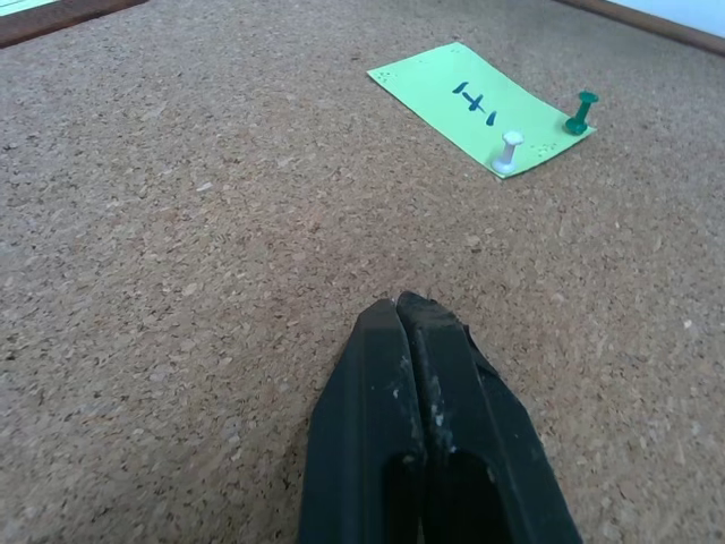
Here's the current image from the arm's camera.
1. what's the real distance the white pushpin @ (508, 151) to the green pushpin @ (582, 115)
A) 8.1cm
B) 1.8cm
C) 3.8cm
C)
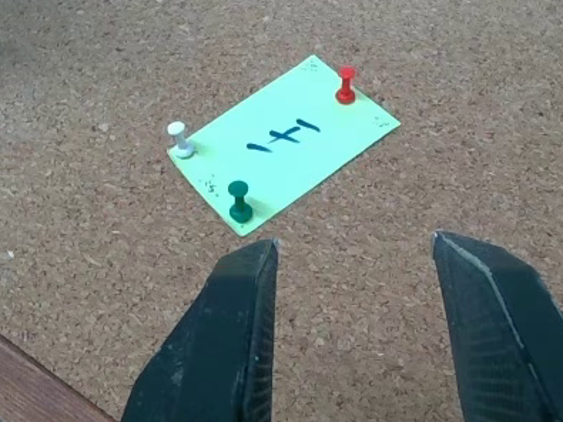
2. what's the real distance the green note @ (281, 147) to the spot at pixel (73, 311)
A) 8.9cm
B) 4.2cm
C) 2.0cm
A)
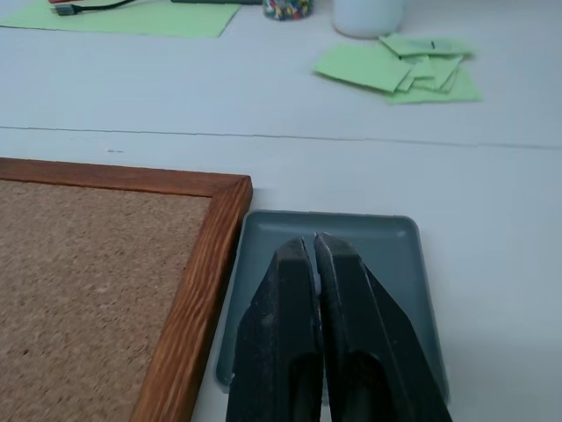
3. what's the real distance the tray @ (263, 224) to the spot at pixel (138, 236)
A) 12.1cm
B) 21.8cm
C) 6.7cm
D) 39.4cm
C)
